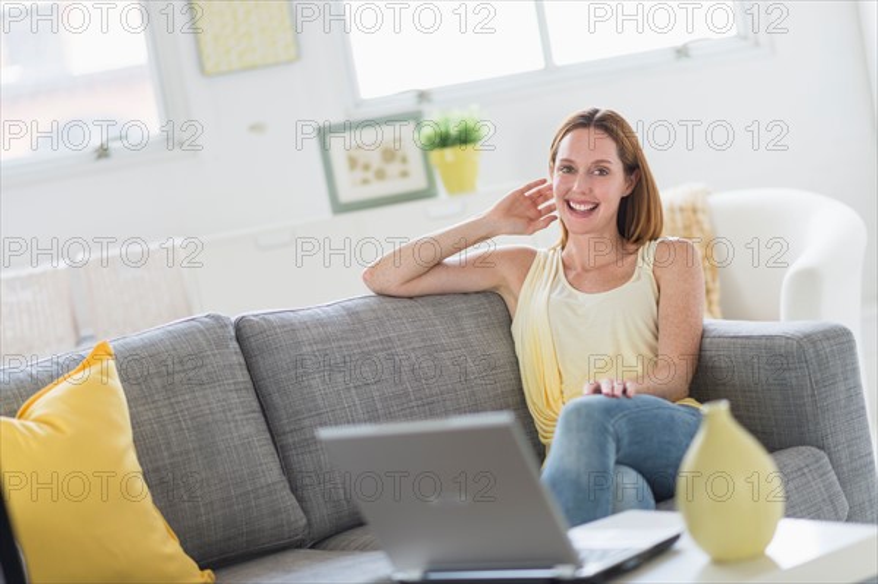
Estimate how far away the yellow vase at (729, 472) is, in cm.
172.0
